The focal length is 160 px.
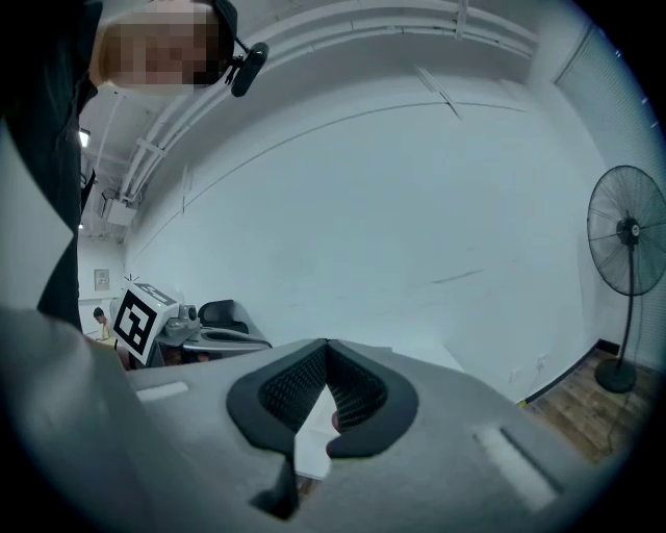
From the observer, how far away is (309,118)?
84.9 cm

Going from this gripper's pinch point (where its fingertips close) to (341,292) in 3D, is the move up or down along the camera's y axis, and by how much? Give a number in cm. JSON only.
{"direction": "down", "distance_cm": 8.6}

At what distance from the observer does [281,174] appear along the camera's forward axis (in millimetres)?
897

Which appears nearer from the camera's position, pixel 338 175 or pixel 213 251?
pixel 338 175

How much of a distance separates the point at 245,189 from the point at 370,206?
88.7 cm

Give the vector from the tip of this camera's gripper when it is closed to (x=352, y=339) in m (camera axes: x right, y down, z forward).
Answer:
(0.114, 0.338, 0.661)

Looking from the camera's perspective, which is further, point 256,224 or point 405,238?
point 256,224

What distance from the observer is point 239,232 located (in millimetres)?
993

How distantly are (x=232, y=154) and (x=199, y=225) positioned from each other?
0.69 metres

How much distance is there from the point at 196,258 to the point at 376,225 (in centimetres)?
151.5

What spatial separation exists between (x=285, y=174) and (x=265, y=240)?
0.44 metres

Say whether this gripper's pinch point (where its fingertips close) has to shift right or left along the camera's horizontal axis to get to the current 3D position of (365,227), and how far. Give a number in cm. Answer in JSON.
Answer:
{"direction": "right", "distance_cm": 17.5}

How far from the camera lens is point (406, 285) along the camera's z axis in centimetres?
69.7

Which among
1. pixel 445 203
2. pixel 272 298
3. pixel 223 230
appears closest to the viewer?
pixel 445 203

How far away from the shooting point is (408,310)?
69.2cm

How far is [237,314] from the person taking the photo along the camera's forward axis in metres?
1.01

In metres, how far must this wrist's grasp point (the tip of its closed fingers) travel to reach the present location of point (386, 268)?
0.68

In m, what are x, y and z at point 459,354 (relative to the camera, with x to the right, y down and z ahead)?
(0.645, 0.454, 0.601)

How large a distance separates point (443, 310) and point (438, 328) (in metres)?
0.09

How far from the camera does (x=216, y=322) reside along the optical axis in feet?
3.22

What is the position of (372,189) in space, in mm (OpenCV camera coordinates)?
(205, -378, 743)

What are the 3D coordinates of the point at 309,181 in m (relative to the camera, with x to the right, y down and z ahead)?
(-0.126, -0.477, 0.840)

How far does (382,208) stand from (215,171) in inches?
57.64

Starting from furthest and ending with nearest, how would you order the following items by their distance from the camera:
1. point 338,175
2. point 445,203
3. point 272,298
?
point 272,298, point 338,175, point 445,203

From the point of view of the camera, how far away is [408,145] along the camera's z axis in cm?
67.9

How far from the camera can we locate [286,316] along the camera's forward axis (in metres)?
0.88

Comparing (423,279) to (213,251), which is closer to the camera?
(423,279)
